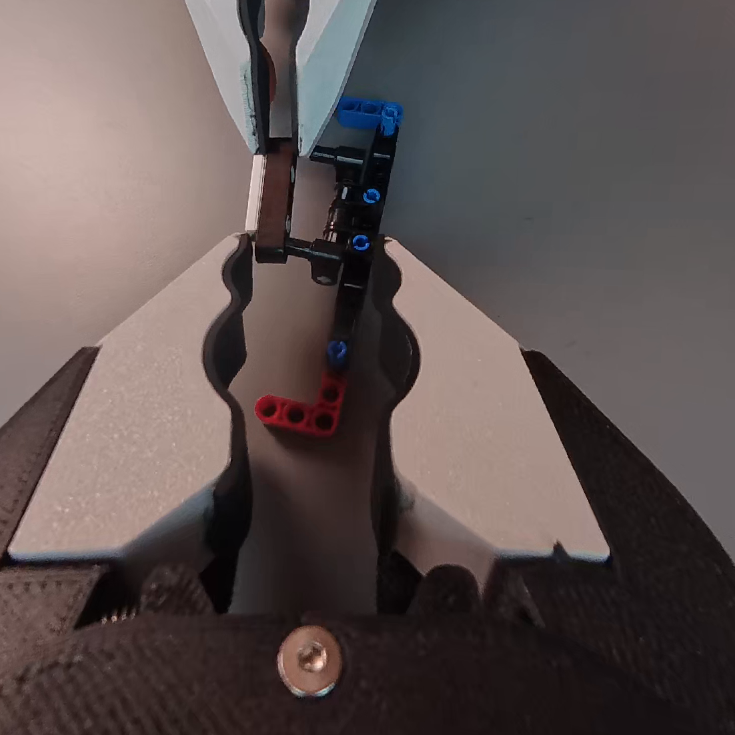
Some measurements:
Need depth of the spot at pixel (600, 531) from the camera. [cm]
7.2 centimetres.
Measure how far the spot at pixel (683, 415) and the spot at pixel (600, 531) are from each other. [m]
0.111 metres.
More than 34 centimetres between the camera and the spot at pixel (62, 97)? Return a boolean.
False
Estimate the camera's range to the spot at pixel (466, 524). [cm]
7.1 centimetres.
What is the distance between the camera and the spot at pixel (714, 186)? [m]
0.188 metres.
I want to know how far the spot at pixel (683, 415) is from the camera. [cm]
16.6 centimetres.
